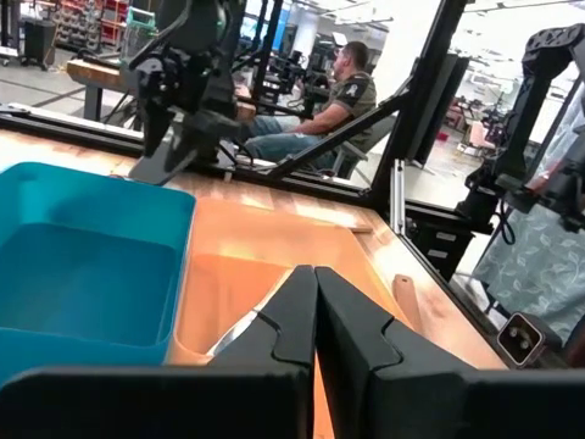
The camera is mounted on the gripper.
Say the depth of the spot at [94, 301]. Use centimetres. Approximately 35.4 centimetres.
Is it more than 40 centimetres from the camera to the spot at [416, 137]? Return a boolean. true
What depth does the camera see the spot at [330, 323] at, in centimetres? 8.1 centimetres from the camera.
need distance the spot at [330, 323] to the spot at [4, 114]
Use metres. Best guess: 0.877 metres.
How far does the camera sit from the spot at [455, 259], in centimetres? The camera is 89.9 centimetres from the spot at [455, 259].
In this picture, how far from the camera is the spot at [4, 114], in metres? Estimated at 0.723 metres.
